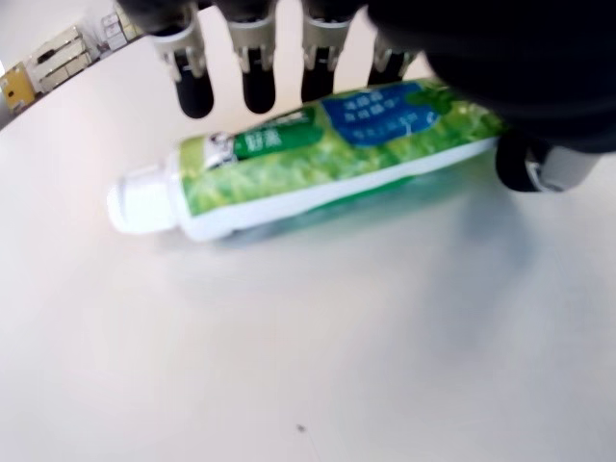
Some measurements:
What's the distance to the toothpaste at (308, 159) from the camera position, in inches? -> Approximately 4 in.
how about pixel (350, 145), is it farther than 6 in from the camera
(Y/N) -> N
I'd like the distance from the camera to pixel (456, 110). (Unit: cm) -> 9 cm, roughly.
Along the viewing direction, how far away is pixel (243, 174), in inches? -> 3 in or so.
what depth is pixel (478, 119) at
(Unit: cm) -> Close to 9 cm.
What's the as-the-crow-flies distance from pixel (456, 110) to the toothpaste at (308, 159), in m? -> Roughly 0.04 m.
